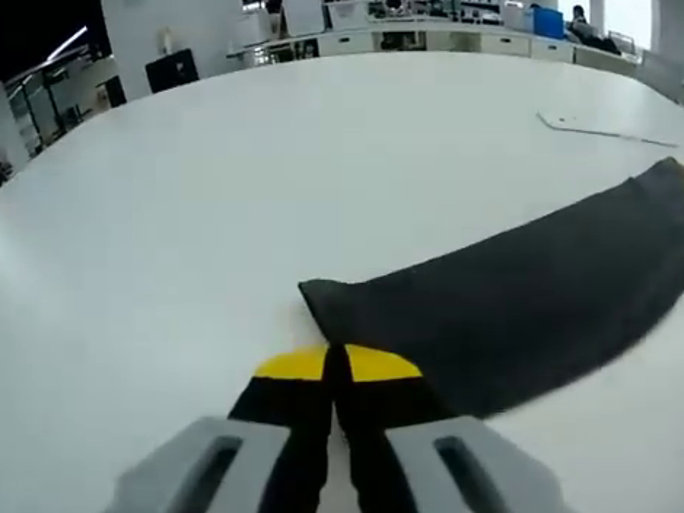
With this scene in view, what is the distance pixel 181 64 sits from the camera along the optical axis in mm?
1747

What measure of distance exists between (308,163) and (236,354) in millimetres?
224

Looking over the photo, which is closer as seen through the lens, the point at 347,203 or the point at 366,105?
the point at 347,203

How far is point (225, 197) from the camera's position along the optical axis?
30.0cm

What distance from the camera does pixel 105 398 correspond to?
0.140m

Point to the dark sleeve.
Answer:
(509,298)

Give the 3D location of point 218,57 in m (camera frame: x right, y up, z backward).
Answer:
(-1.048, 1.645, -2.039)

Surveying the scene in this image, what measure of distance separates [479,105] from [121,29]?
2989 mm

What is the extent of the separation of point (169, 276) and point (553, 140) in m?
0.431

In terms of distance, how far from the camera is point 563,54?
1461 mm

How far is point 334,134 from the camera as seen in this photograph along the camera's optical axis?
1.206 feet

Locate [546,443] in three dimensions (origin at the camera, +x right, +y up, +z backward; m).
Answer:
(0.095, -0.092, -0.101)

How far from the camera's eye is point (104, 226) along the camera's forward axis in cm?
29.9

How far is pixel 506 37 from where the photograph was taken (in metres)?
1.530

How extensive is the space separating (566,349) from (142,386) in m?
0.243

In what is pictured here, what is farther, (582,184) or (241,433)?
(582,184)

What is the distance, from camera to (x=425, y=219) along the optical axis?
0.232 meters

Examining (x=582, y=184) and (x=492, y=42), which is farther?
(x=492, y=42)
